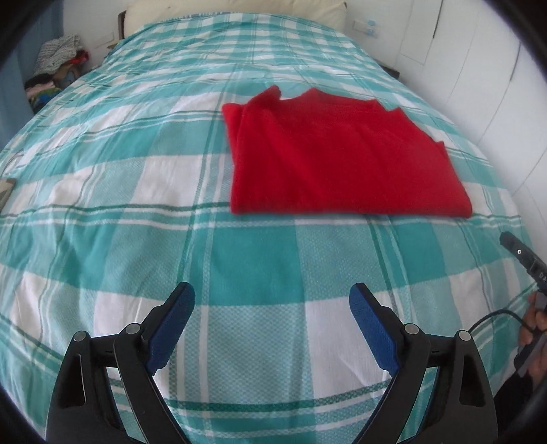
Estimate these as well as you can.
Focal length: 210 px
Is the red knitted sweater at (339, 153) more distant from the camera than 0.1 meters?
yep

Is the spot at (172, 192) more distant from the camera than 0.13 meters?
yep

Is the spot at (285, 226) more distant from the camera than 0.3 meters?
nope

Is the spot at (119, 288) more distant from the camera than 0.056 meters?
yep

